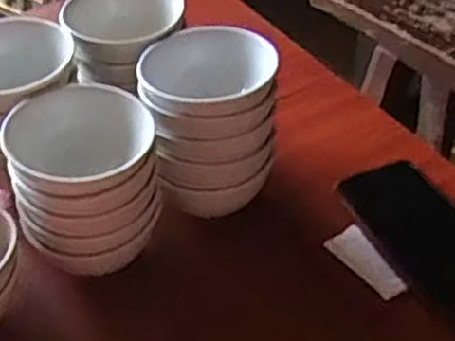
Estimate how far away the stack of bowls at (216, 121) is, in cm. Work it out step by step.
Edges: (207, 25), (207, 218)
True size ~ 14.6 cm
Size in pixels = 218 - 25 = 193 px
Focal length ~ 750 px
Depth = focal length * true size / size in pixels = 750 * 14.6 / 193 = 56.7 cm
